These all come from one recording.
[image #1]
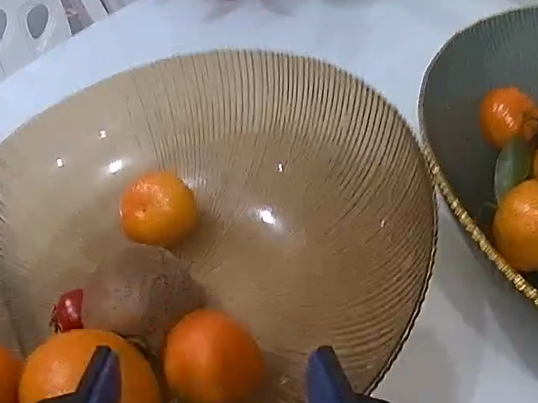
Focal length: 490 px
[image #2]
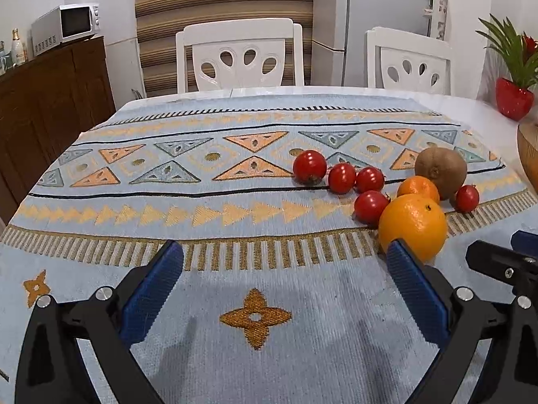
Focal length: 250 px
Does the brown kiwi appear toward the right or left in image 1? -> left
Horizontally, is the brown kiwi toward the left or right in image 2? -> right
